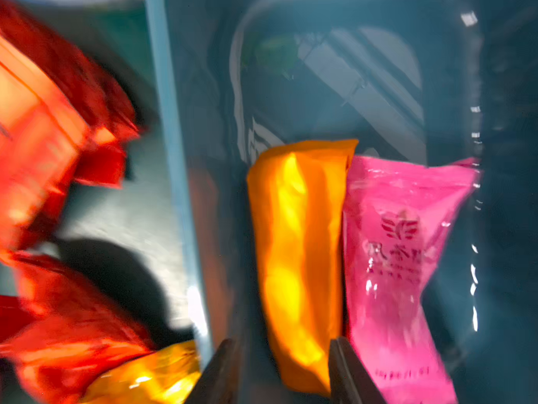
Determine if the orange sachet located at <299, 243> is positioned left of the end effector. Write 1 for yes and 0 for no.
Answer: 0
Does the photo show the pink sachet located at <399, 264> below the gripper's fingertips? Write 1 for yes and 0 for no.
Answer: 0
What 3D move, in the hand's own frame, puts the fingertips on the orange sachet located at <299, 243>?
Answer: 13 mm to the right, 22 mm up and 39 mm forward
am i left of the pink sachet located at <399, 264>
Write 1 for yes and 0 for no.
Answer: 1
